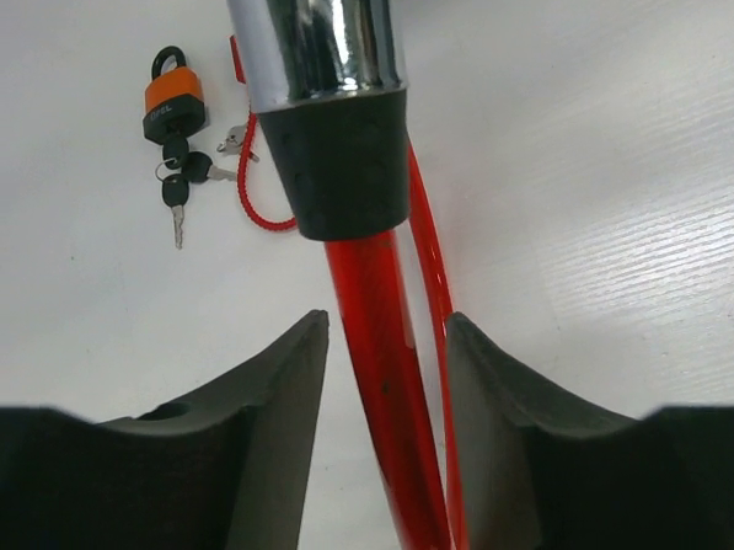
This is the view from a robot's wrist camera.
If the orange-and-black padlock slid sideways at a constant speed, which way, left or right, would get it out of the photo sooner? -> Left
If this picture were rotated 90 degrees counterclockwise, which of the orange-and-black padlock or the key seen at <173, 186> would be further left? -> The orange-and-black padlock
